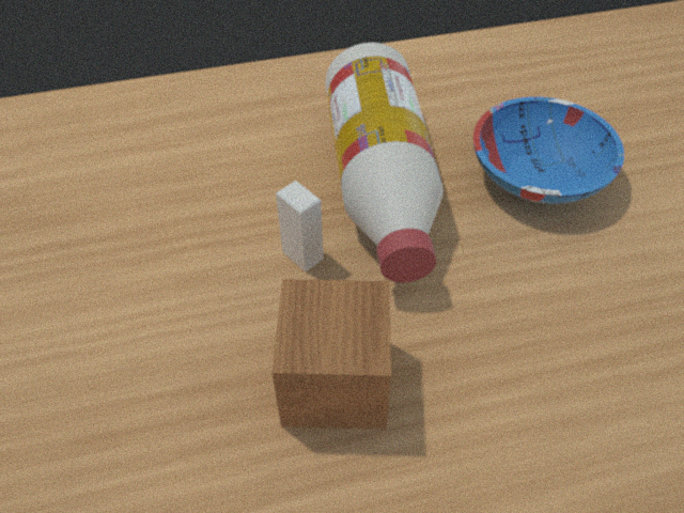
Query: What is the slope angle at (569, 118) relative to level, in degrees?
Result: 62°
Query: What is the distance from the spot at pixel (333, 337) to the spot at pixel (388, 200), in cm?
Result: 9.5 cm
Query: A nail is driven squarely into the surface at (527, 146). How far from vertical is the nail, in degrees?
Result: 33°
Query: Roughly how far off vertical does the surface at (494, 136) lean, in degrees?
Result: 41°
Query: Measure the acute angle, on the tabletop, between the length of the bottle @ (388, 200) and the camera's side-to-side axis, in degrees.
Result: 84°
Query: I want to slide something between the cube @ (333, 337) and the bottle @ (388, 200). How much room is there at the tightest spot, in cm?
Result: 2.7 cm
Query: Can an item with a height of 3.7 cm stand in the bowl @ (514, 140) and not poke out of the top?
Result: nope
